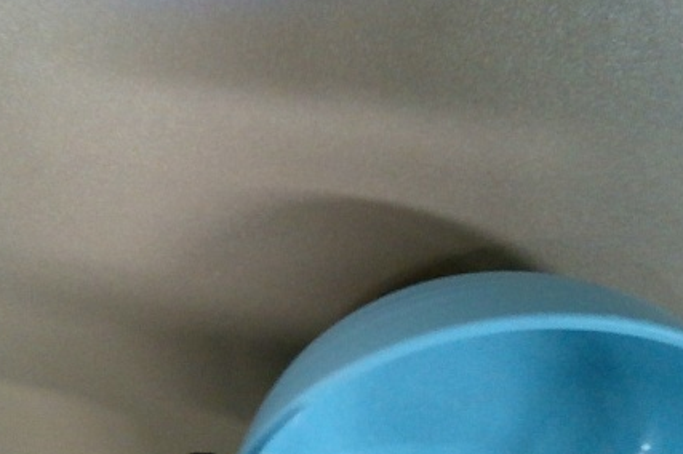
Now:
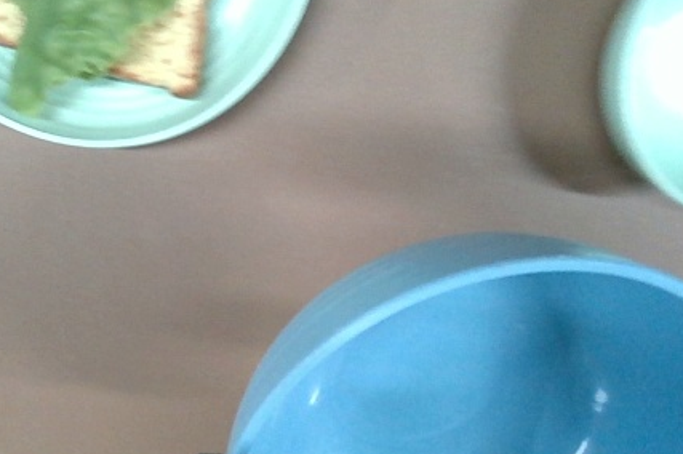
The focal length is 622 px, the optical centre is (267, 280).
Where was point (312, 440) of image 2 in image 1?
moved
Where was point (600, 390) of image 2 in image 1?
moved
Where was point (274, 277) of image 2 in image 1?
[655, 252]
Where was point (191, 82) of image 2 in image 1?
out of view
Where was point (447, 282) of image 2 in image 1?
moved
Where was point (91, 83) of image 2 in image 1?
out of view
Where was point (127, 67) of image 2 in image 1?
out of view
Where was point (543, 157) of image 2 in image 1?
out of view
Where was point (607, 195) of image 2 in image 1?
out of view
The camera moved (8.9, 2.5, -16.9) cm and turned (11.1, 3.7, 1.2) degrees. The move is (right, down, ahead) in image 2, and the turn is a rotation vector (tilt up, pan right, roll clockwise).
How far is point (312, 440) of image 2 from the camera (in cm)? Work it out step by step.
In image 1: it moved, so can't triangulate
Depth ≈ 20.3 cm
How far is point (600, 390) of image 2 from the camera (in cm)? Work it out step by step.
In image 1: it moved, so can't triangulate
Depth ≈ 19.3 cm
